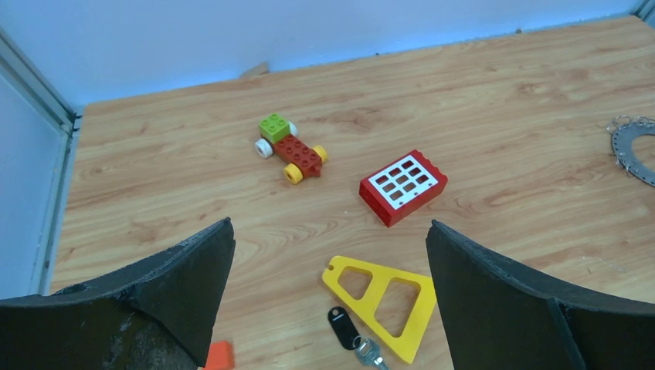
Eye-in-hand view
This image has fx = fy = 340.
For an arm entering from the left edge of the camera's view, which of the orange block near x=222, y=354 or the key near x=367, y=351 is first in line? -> The orange block.
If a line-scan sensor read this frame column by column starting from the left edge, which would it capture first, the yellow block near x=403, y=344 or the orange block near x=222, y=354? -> The orange block.
